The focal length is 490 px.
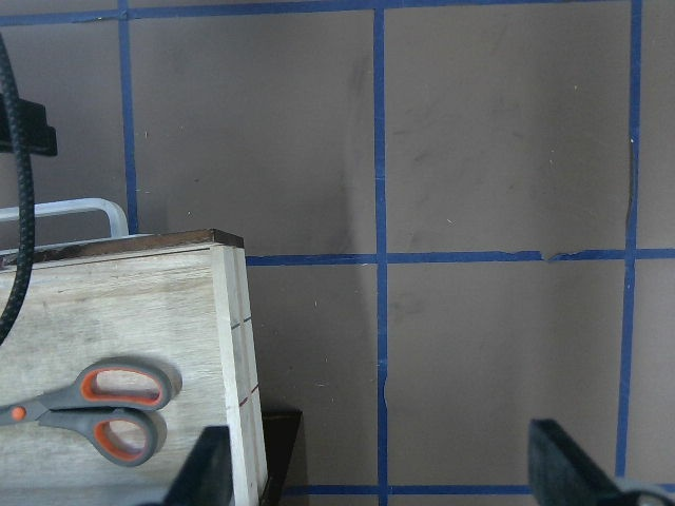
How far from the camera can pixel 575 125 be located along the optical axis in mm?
459

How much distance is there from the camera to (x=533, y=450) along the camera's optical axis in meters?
0.143

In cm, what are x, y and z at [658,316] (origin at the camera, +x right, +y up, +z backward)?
(31.1, -6.0, -47.5)

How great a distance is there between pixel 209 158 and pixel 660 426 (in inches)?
20.45

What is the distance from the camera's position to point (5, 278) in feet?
1.131

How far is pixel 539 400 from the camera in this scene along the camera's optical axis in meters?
0.487

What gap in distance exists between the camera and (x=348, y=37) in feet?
1.505

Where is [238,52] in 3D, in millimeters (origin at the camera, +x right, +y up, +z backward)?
(-95, 192, -464)

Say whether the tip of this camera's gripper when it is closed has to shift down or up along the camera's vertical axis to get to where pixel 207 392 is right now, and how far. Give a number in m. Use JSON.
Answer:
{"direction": "down", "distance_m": 0.048}

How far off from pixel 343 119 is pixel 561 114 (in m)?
0.205

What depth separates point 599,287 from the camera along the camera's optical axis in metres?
0.474

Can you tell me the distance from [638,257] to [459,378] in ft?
0.682

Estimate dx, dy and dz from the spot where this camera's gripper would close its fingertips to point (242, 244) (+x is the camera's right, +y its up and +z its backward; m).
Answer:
(-0.087, 0.066, -0.220)

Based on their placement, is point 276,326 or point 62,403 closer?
point 62,403

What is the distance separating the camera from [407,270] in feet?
1.572

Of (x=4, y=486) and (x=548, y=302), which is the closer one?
(x=4, y=486)

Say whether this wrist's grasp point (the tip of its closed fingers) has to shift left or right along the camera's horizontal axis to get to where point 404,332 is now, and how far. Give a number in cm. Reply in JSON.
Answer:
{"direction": "right", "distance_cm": 5.3}

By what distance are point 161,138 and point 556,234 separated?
0.392m

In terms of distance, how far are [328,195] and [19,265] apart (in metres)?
0.278

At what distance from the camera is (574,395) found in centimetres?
48.6

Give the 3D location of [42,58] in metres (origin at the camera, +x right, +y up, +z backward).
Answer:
(-0.286, 0.190, -0.471)

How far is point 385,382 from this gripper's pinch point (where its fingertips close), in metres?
0.340

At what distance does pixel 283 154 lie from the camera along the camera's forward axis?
0.472m

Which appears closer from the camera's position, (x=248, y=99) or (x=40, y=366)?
(x=40, y=366)

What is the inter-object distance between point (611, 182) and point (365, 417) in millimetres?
330
